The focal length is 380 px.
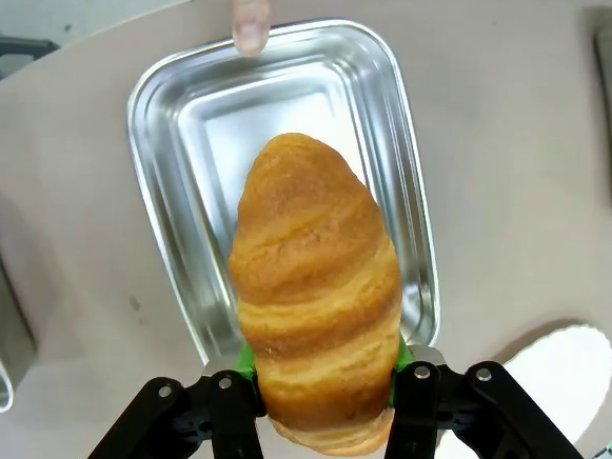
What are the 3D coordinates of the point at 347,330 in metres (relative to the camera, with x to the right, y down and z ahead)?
(0.011, 0.028, 0.102)

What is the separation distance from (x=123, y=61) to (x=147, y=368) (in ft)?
0.672

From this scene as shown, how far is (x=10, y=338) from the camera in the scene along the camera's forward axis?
0.195 meters

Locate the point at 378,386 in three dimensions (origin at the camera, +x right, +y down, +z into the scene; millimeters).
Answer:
(22, 47, 106)

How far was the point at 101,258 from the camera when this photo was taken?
0.723 feet

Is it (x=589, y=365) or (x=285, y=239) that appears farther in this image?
(x=589, y=365)

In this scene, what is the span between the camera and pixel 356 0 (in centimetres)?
20.2

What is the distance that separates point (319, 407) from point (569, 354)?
0.991 ft

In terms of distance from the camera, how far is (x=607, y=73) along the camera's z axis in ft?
0.715

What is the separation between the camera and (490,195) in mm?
243

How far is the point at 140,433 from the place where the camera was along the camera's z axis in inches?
3.24

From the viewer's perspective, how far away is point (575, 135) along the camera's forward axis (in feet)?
0.794

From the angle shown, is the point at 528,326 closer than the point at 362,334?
No

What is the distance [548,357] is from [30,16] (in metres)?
1.542

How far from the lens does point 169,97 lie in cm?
17.5

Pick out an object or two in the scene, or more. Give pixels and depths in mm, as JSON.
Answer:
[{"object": "golden-brown croissant", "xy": [314, 294], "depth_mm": 101}]

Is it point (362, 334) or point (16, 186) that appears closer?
point (362, 334)

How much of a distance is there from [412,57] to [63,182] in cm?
23.2
